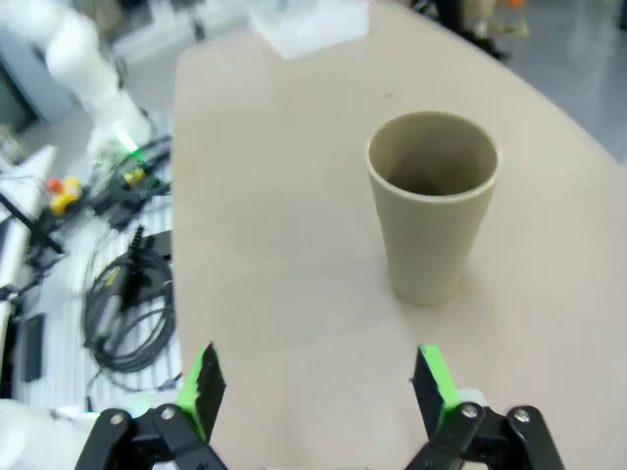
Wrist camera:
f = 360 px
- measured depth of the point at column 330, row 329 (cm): 32.0
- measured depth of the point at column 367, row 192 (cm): 40.3
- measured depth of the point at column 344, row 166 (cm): 43.3
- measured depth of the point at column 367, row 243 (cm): 36.4
